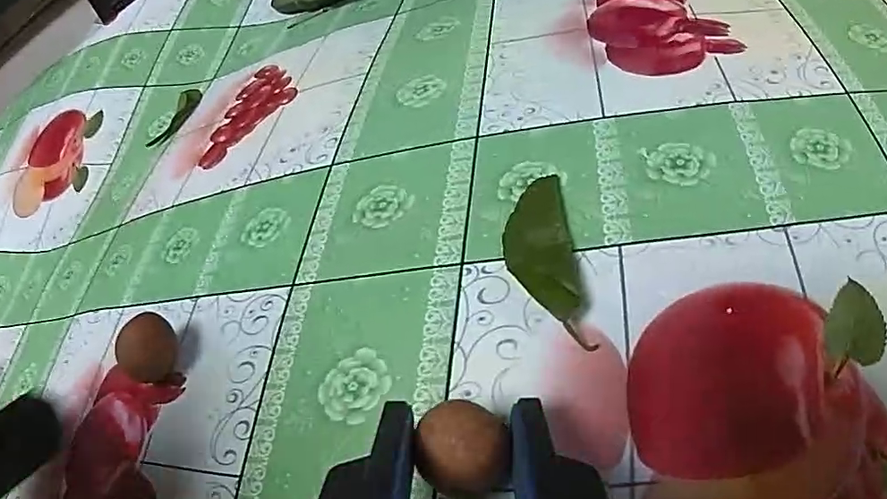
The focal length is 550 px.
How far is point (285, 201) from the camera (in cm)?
21.1
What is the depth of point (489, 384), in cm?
13.7
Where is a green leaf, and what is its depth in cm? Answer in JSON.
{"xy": [854, 331], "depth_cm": 11.1}
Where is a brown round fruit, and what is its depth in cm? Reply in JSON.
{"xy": [461, 444], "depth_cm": 10.5}
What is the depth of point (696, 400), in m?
0.12
